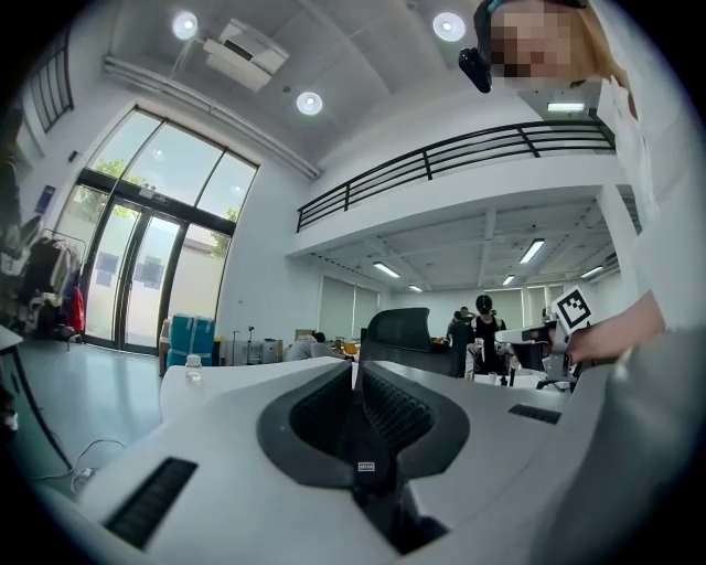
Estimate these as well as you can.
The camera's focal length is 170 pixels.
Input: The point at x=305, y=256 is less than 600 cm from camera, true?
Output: Yes
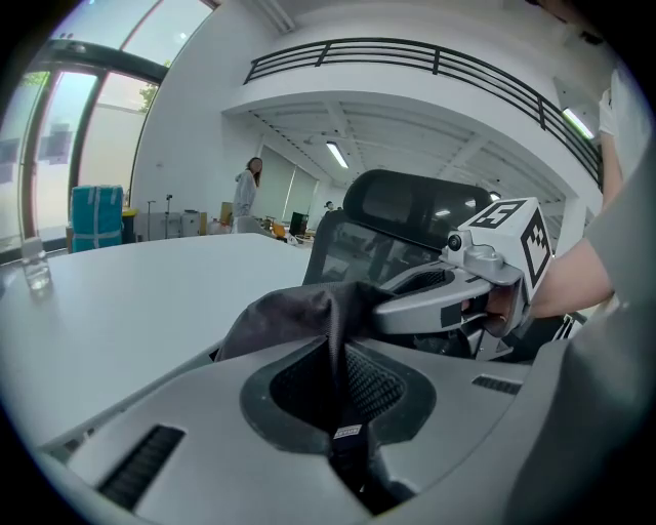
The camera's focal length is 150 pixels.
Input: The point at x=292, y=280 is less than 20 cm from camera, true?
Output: No
